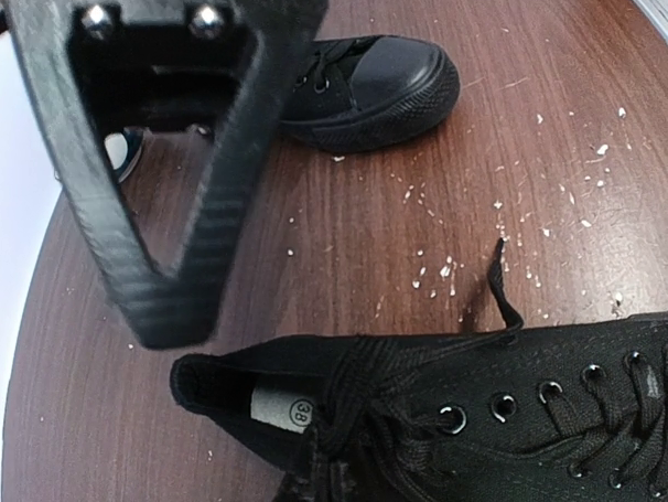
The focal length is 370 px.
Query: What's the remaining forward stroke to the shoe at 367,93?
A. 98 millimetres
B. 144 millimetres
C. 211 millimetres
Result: B
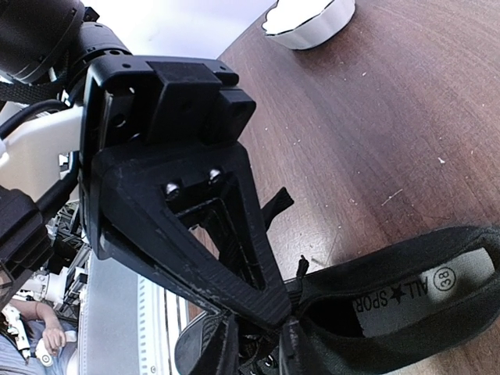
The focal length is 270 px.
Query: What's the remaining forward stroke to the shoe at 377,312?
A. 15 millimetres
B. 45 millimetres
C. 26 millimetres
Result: C
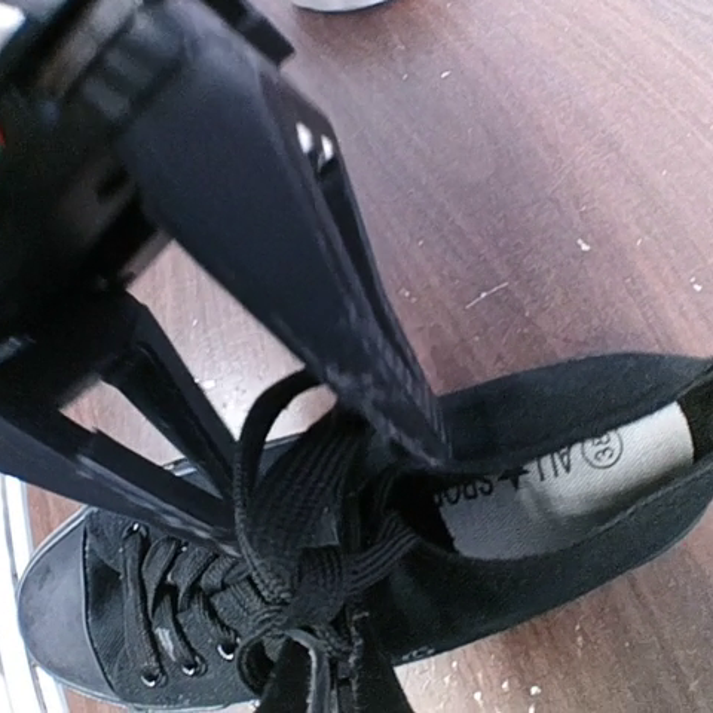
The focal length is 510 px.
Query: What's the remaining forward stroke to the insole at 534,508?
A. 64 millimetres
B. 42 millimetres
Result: B
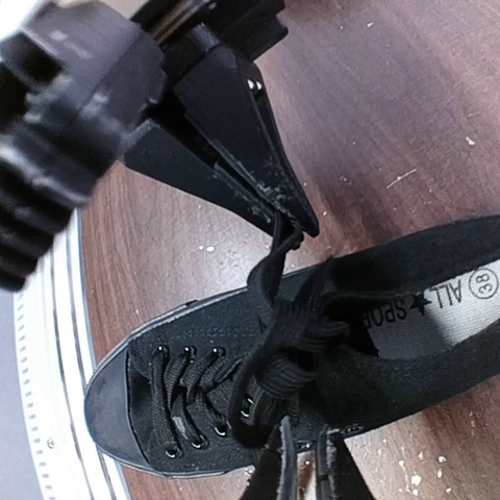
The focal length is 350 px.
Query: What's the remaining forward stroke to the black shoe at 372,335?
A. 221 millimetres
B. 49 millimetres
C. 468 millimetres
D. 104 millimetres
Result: B
